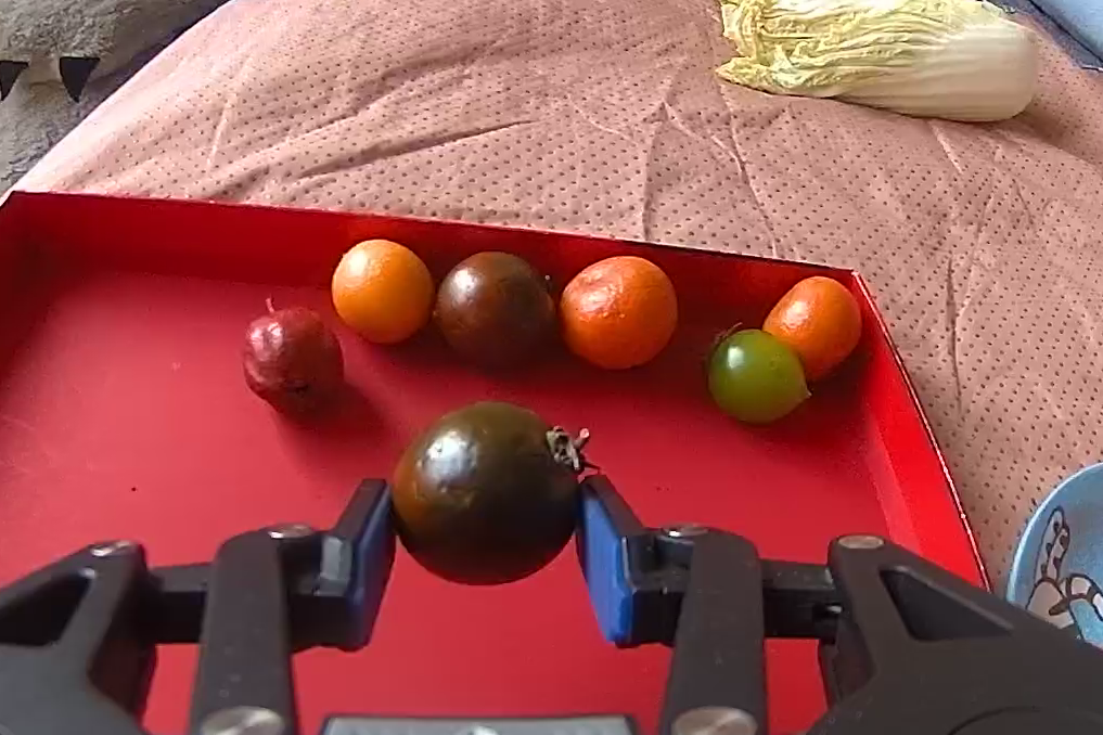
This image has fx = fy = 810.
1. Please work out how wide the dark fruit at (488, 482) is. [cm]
3.2 cm.
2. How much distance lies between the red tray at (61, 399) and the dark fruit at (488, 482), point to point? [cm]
17.9 cm.
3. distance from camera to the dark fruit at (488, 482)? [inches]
5.2 in.
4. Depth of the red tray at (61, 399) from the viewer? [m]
0.243 m.
